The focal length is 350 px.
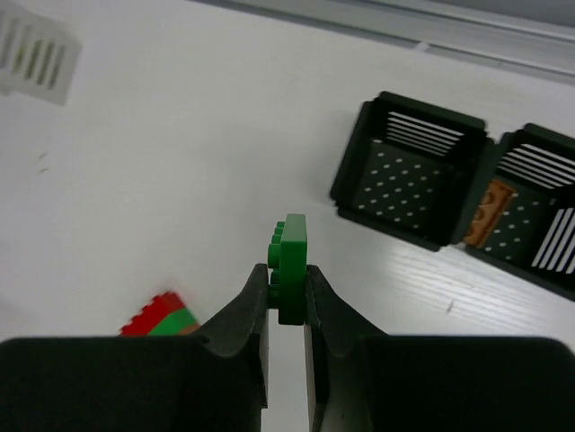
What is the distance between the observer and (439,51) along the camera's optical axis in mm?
334

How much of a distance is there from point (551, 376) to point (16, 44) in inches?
21.22

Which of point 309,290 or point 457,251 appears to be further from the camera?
point 457,251

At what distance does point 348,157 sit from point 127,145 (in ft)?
0.893

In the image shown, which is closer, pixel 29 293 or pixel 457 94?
pixel 457 94

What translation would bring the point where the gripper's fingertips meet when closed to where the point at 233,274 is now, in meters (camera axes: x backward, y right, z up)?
(-0.207, -0.058, -0.032)

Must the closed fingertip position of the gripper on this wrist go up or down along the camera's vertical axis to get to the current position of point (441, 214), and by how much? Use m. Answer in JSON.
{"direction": "up", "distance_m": 0.026}

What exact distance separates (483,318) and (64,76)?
50.8 cm

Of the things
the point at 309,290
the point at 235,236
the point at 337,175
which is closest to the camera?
the point at 309,290

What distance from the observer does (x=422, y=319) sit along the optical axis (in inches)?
12.45

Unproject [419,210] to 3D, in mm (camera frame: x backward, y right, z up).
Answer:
(-318, 113, 9)

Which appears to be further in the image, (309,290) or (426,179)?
(426,179)

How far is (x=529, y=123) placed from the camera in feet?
0.680

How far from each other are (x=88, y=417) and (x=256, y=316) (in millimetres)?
62

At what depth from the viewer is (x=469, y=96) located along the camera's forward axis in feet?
1.033

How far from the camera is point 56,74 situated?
402 mm

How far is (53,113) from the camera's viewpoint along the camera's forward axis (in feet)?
1.344

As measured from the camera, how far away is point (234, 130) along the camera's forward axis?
1.184ft

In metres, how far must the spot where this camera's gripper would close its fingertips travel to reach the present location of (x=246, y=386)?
0.093

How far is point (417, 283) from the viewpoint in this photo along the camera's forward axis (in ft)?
1.044

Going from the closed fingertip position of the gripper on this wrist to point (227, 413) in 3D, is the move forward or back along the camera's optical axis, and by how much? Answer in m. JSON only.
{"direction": "back", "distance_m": 0.094}

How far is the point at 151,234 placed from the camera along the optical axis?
1.236ft

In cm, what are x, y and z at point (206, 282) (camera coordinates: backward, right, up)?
(-36.1, -9.0, -6.3)

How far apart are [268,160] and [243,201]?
0.047 metres

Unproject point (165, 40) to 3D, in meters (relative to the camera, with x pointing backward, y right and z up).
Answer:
(-0.382, -0.140, 0.196)

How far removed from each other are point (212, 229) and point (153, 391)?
1.112 ft

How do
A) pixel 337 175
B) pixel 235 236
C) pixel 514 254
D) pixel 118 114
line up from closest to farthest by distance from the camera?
pixel 337 175, pixel 514 254, pixel 235 236, pixel 118 114
